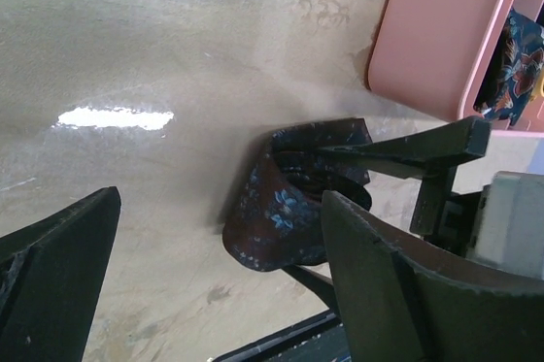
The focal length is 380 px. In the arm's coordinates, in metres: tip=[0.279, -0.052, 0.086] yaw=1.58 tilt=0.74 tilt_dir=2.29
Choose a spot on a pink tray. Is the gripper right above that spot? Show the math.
Pink tray: pixel (437, 13)
Going straight down, the gripper lands at: (141, 132)
Offset right in the picture ~ 0.196 m
Offset up in the picture ~ 0.059 m
Picture right, in the arm's axes = (cos(yaw), sin(yaw)) = (cos(1.58), sin(1.58)) = (-0.009, 1.000)
Picture up, in the arm's axes = (-sin(yaw), cos(yaw)) = (-1.000, -0.009)
Move = offset right * picture right + offset up * picture up = 0.196 * (-0.009, 1.000) + 0.059 * (-1.000, -0.009) = (-0.061, 0.195) m
Goal = tip + move = (0.279, -0.052) + (-0.061, 0.195) = (0.218, 0.143) m
Length of the move = sqrt((-0.061)**2 + 0.195**2) = 0.204 m
Lined up (within 0.02 m)? 0.204 >= 0.02, so no
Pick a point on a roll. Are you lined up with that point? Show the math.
Roll: pixel (287, 197)
Going straight down, the gripper lands at: (141, 132)
Offset right in the picture ~ 0.066 m
Offset up in the picture ~ -0.040 m
Picture right, in the arm's axes = (cos(yaw), sin(yaw)) = (cos(1.58), sin(1.58)) = (-0.009, 1.000)
Picture up, in the arm's axes = (-sin(yaw), cos(yaw)) = (-1.000, -0.009)
Move = offset right * picture right + offset up * picture up = 0.066 * (-0.009, 1.000) + (-0.040) * (-1.000, -0.009) = (0.039, 0.066) m
Goal = tip + move = (0.279, -0.052) + (0.039, 0.066) = (0.318, 0.014) m
Length of the move = sqrt(0.039**2 + 0.066**2) = 0.077 m
Lined up (within 0.02 m)? 0.077 >= 0.02, so no
